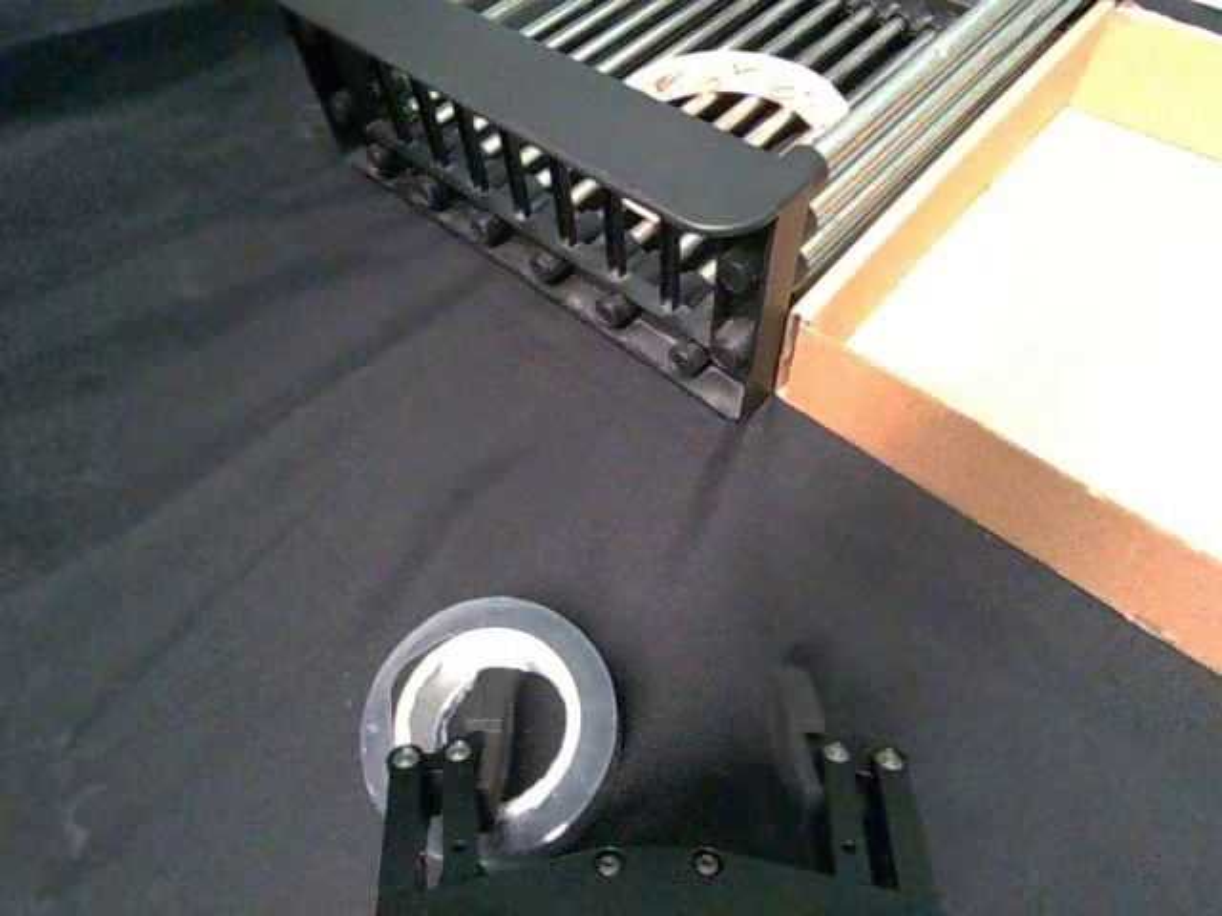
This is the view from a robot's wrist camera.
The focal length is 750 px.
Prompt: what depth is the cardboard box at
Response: 24.6 cm.

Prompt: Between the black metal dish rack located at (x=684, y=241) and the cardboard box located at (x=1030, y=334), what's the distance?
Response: 12.0 cm.

